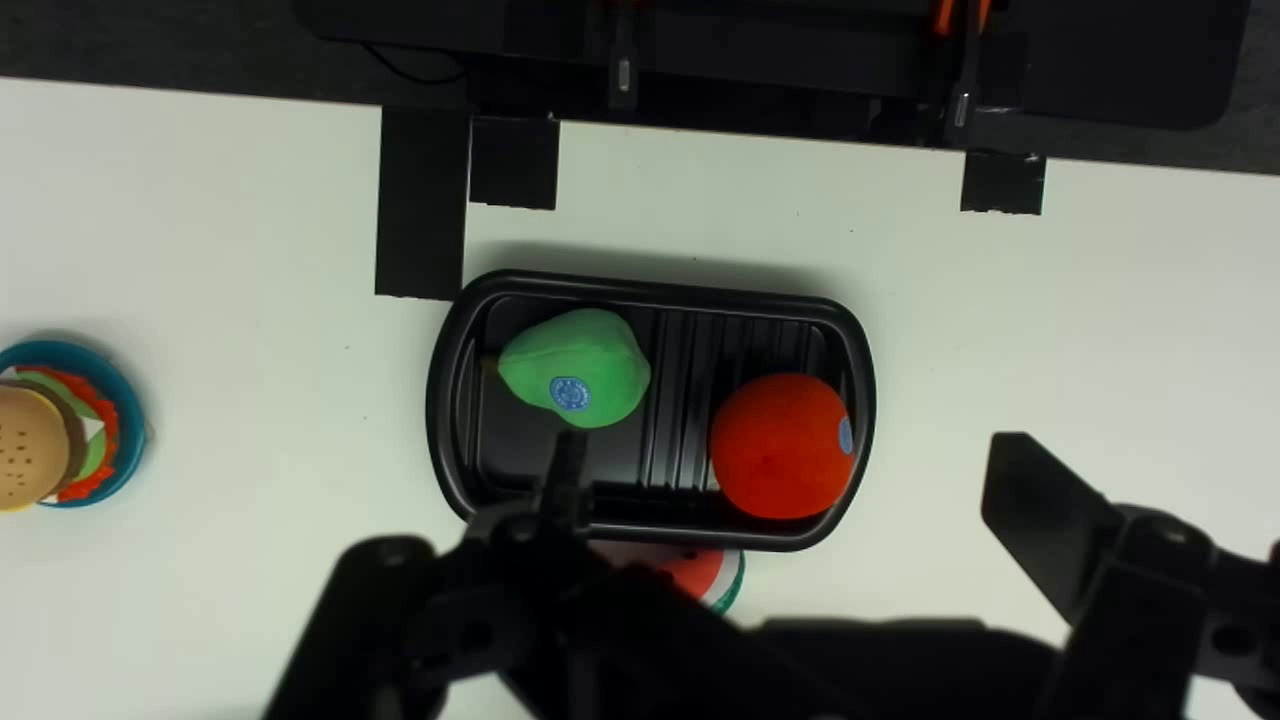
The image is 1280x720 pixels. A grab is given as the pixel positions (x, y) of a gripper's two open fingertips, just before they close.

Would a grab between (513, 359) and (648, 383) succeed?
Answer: No

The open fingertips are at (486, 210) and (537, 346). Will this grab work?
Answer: No

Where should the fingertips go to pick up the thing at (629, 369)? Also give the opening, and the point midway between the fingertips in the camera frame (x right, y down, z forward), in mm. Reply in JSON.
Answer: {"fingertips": [[548, 310], [614, 429]], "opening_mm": 76, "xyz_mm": [-34, 6, 408]}

